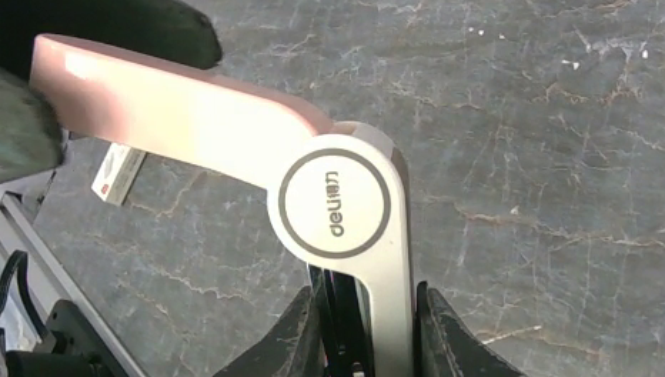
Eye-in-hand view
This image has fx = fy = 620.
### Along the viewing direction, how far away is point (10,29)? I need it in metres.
Approx. 0.180 meters

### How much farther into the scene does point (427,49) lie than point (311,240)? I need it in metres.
Approx. 0.236 meters

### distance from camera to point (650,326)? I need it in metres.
Approx. 0.232 meters

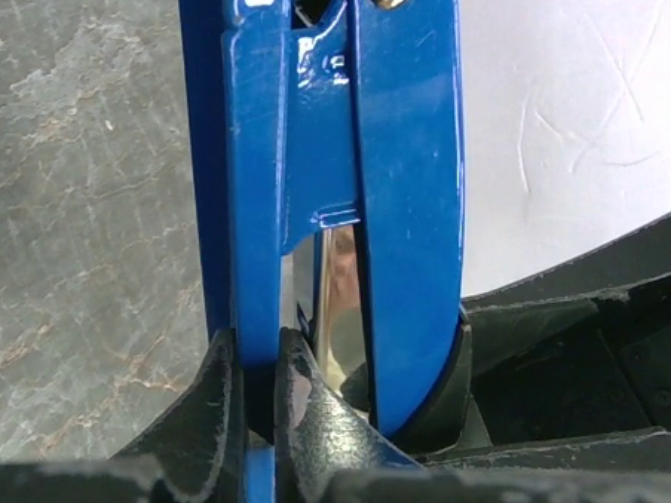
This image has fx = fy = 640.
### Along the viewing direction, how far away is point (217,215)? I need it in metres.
Approx. 0.121 meters

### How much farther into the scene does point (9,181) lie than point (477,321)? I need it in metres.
Approx. 0.075 meters

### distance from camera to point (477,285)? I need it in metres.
Approx. 0.803 meters

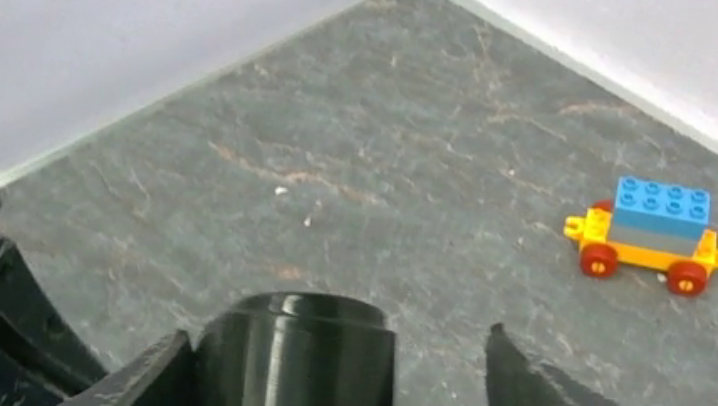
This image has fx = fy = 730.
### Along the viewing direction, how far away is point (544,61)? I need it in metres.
Approx. 0.756 meters

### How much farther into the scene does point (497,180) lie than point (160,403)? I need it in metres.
Approx. 0.526 meters

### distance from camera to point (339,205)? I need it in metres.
Approx. 0.633 meters

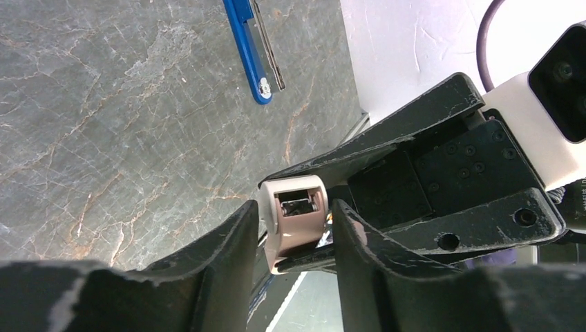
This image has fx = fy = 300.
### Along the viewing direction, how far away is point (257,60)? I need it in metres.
Approx. 0.380 meters

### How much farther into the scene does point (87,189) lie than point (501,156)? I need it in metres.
Approx. 0.084 meters

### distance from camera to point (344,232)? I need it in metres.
Approx. 0.103 meters

